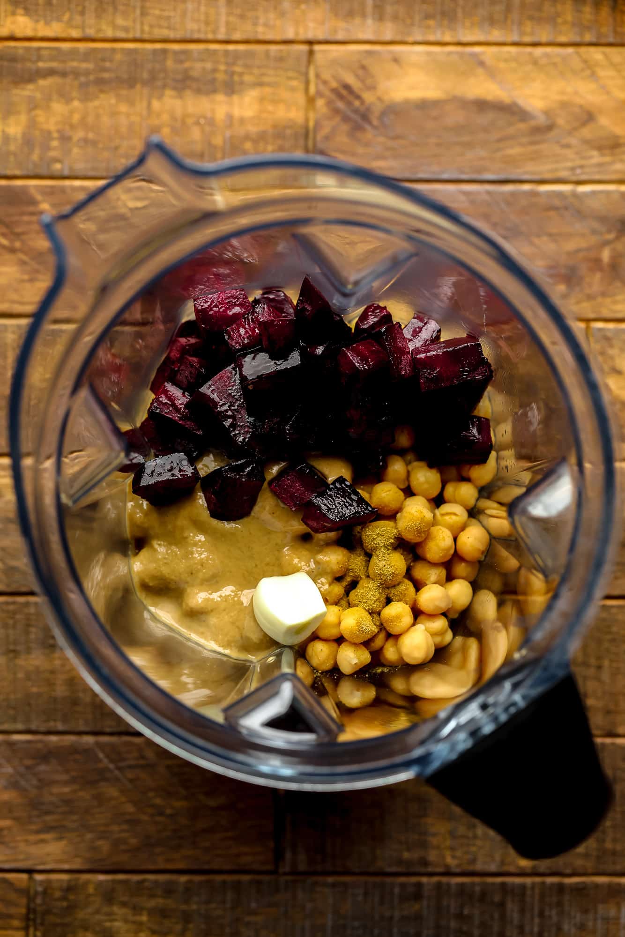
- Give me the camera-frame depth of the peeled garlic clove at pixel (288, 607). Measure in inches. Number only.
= 15.5
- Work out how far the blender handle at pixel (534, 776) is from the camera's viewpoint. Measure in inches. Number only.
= 14.4
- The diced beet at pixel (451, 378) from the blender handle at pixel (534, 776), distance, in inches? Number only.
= 4.8
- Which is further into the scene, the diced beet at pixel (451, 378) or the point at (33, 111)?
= point at (33, 111)
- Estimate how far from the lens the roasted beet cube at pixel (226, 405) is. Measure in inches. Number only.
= 15.6
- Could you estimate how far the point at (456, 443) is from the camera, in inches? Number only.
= 16.1
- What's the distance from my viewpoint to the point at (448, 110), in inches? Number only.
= 18.3
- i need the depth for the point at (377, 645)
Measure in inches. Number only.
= 16.3
